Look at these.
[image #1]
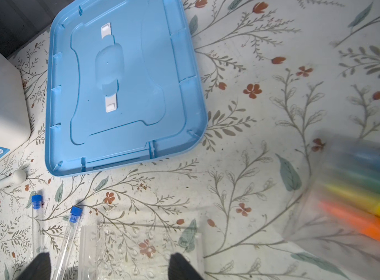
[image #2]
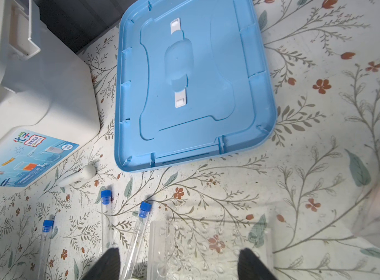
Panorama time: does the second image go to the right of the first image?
no
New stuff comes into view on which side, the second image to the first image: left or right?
right
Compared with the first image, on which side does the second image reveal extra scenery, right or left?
left
